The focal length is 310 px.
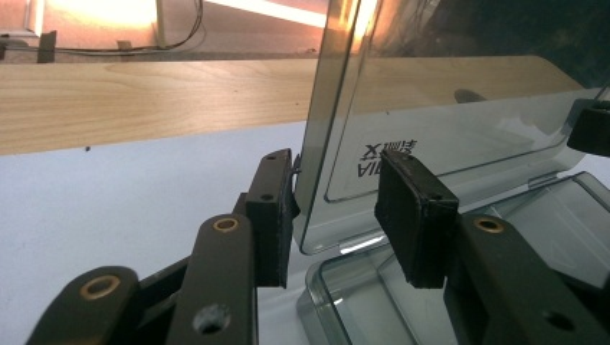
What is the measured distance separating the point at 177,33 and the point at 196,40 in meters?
0.081

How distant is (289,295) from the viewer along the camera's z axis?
14.2 centimetres

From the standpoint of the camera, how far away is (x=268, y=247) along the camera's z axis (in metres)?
0.077

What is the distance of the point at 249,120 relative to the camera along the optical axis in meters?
0.235

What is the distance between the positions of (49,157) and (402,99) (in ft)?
0.544

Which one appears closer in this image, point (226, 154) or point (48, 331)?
point (48, 331)

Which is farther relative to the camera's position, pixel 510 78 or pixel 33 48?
pixel 33 48

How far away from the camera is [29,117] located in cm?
18.7

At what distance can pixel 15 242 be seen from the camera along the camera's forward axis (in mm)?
126

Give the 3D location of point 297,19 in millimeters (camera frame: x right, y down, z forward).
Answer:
(-44, -837, 1698)

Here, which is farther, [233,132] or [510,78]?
[233,132]

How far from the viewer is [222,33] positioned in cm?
147.5

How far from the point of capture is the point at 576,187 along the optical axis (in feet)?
0.618

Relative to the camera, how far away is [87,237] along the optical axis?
5.31 inches

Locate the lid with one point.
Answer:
(448, 94)

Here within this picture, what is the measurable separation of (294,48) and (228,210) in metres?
1.553

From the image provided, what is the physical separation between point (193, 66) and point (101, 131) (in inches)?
3.74

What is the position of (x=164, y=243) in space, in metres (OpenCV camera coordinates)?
(-0.064, 0.032, 0.142)
